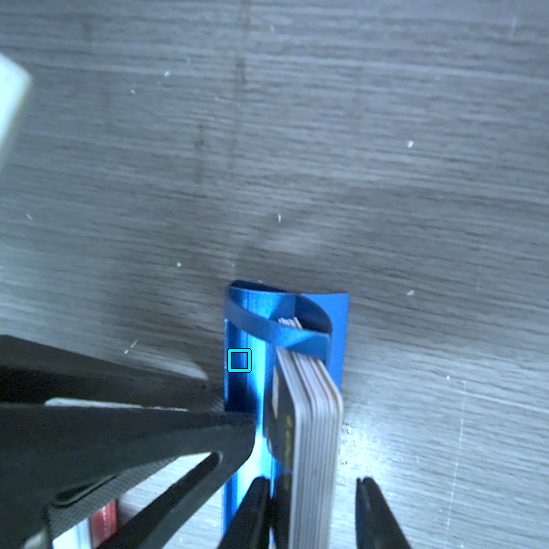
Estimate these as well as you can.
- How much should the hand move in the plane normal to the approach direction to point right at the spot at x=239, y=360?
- Left 2.8cm; up 1.5cm.
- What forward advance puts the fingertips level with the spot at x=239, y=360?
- 3.7cm.
